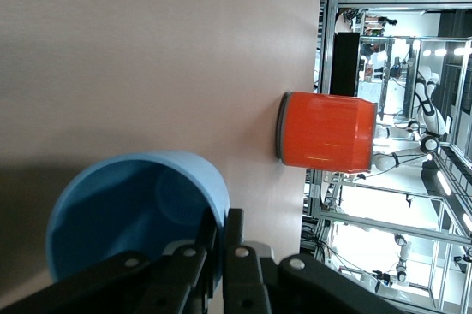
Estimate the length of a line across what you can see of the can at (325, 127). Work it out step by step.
Real size ≈ 16.6 cm
Endpoints: (321, 169), (329, 95)
Apparent size = √((329 − 321)² + (169 − 95)²) = 74 px
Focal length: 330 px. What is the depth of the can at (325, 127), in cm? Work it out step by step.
Depth = focal length × real size ÷ apparent size = 330 × 16.6 ÷ 74 = 74.0 cm
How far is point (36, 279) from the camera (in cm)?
19.9
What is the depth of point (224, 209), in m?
0.160
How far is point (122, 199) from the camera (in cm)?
19.1
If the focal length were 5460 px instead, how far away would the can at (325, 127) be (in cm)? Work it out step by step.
Depth = focal length × real size ÷ apparent size = 5460 × 16.6 ÷ 74 = 1224.8 cm
